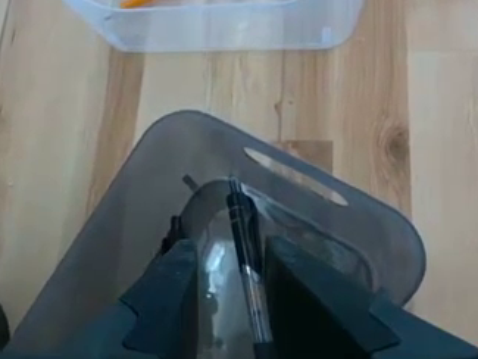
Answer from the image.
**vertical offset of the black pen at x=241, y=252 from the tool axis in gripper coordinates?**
It's 8.3 cm down in the gripper's frame.

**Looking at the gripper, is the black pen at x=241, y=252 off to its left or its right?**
Right, I think.

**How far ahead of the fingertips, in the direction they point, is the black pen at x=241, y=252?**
Still 15.3 cm.

